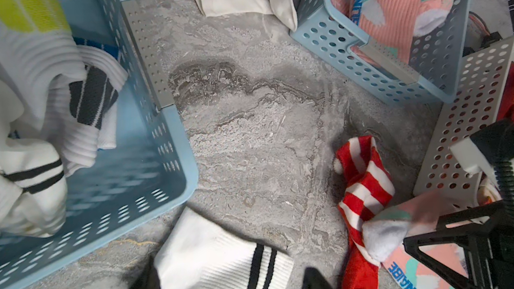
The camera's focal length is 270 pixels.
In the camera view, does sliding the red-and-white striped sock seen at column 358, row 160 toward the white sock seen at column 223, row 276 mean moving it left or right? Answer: left
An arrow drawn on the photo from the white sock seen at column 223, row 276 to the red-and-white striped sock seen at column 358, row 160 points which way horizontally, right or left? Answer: right
